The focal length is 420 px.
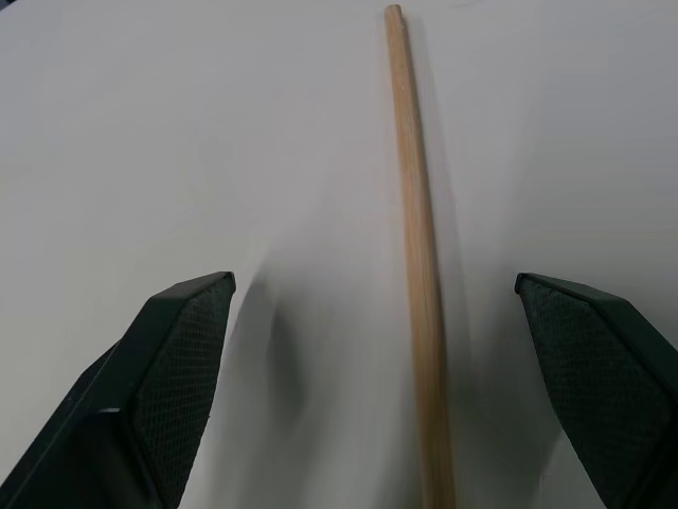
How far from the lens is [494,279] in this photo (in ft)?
0.340

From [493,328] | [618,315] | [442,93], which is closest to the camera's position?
[618,315]

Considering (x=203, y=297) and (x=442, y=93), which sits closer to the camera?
(x=203, y=297)

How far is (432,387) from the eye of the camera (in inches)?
3.65

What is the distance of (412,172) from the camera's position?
120 millimetres

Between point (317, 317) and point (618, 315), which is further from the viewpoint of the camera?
point (317, 317)

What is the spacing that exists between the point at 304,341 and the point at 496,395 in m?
0.047

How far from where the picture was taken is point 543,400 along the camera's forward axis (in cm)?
9.0

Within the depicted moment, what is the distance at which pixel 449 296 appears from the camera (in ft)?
0.339

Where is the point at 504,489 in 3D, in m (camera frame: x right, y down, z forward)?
(0.034, 0.048, 0.084)

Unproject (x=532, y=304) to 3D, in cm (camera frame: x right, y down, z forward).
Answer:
(4.1, 1.0, 8.8)

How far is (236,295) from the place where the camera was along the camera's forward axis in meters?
0.117

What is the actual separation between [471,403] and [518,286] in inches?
1.14

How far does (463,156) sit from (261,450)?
0.096 m

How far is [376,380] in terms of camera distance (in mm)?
99

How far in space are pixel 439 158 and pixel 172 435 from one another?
99mm

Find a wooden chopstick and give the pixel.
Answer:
[415, 244]

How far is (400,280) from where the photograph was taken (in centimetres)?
10.8
